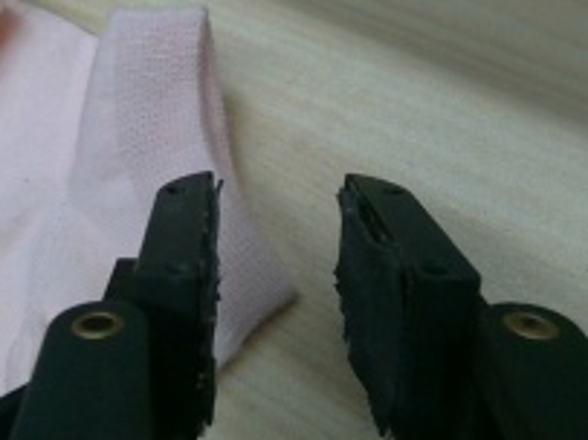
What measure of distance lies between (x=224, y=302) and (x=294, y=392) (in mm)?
22

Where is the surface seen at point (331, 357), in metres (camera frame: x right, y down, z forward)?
(0.007, 0.025, 0.120)

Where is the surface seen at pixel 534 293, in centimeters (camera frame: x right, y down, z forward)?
(4.3, 1.3, 11.9)

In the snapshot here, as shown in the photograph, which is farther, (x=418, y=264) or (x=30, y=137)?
(x=30, y=137)

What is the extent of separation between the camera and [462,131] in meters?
0.131

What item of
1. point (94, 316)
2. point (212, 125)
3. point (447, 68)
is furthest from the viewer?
point (447, 68)

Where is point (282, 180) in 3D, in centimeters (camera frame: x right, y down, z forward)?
(-0.3, -0.8, 13.3)

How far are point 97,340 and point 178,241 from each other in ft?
0.058

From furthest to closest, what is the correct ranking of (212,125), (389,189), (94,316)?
(212,125), (389,189), (94,316)

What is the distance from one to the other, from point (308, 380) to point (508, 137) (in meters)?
0.062

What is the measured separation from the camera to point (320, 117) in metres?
0.137

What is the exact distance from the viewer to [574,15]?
0.136 m

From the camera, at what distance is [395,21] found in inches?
5.60

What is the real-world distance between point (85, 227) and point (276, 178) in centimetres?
4.1

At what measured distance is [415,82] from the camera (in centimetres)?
13.6

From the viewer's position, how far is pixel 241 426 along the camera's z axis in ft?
0.389

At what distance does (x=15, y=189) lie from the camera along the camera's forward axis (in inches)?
5.52

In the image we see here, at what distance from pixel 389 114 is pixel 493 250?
0.035m

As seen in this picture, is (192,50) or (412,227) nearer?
(412,227)

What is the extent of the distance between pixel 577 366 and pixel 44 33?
5.56 inches

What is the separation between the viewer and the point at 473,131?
13.1cm

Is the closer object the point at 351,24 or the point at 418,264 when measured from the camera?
the point at 418,264

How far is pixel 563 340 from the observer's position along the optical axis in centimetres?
6.8
